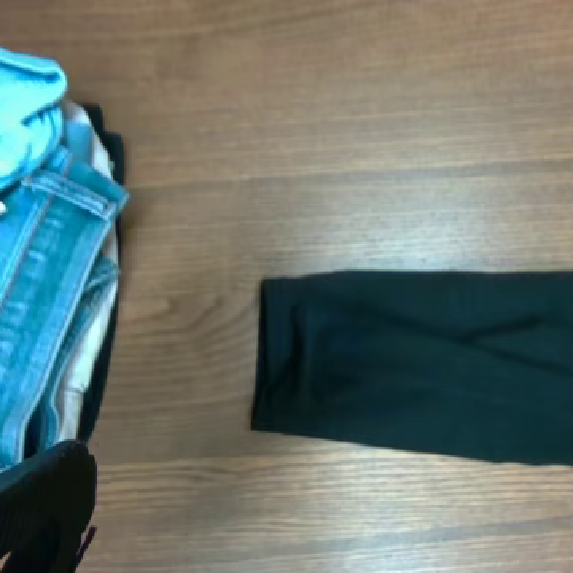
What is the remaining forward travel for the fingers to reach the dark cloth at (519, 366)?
269 mm

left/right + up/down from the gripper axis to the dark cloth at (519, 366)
right: 141 mm, down: 164 mm

